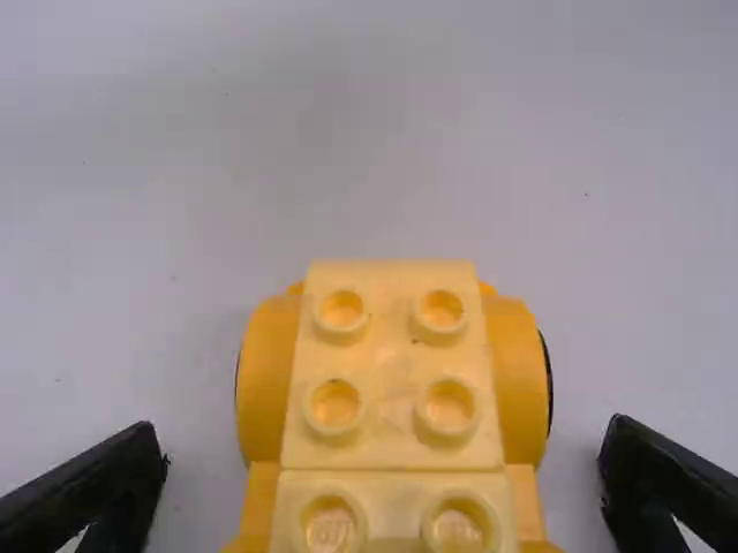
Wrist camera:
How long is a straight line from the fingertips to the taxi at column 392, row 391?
roughly 31 mm
